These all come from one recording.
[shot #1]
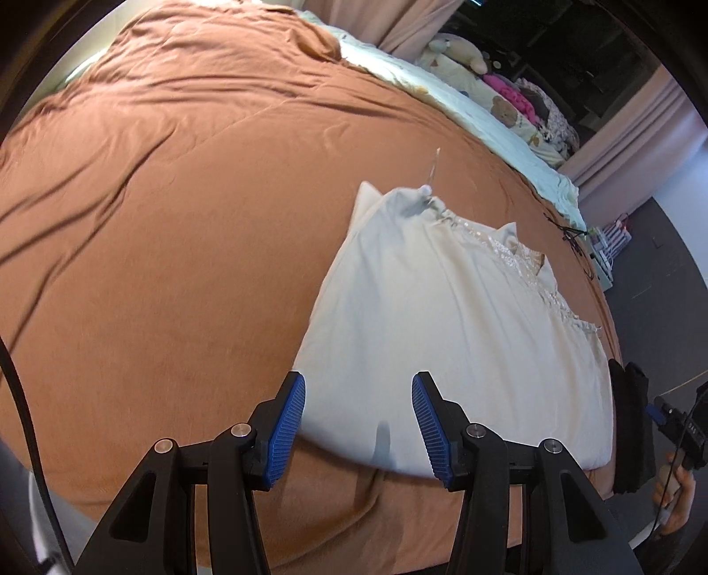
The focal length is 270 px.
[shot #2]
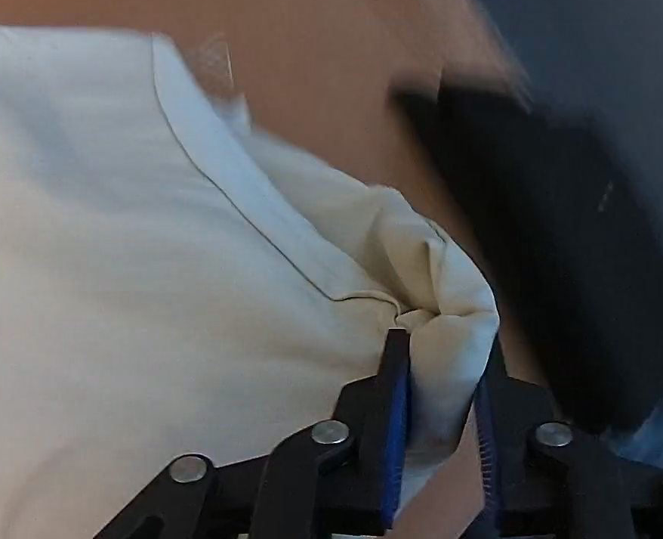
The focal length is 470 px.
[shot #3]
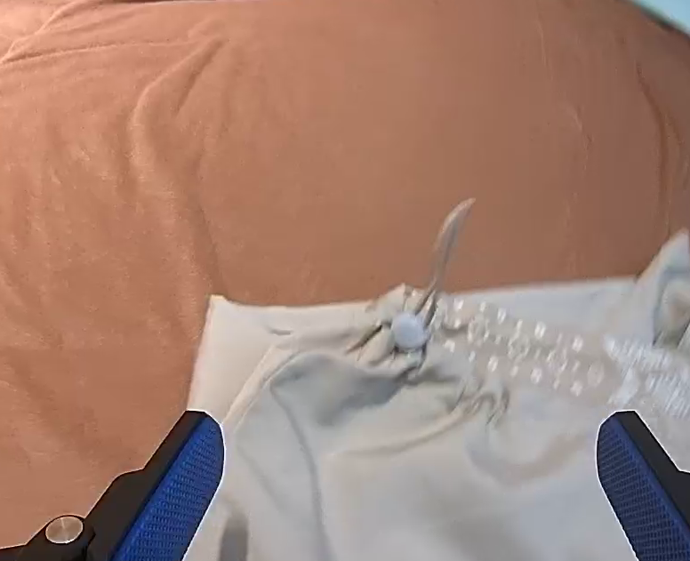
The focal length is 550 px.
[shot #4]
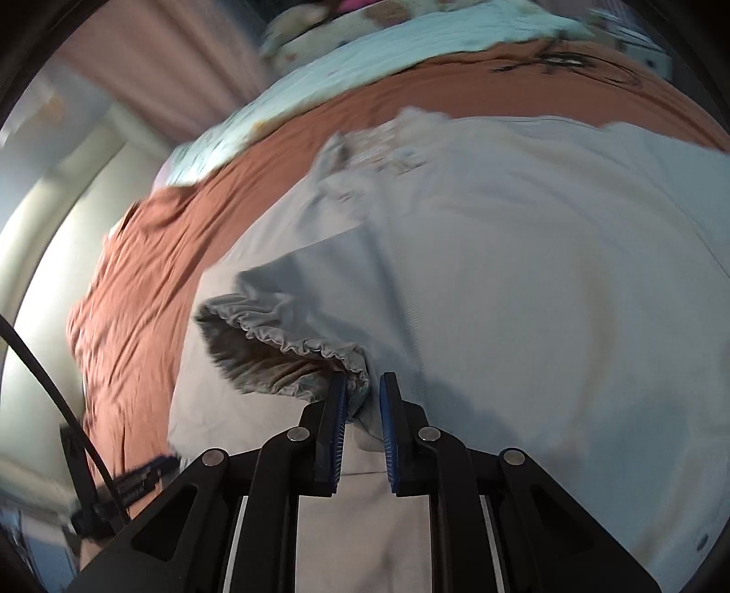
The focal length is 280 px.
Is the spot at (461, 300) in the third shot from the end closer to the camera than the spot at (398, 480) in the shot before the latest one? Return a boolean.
true
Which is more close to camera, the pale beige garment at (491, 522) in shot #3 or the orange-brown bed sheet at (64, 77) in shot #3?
the pale beige garment
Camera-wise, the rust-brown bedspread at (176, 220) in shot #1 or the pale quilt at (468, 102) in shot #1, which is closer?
the rust-brown bedspread
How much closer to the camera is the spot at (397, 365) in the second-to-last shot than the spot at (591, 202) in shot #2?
5.1 inches
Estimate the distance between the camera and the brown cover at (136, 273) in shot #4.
20.2 inches
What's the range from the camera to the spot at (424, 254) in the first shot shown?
11.2 inches
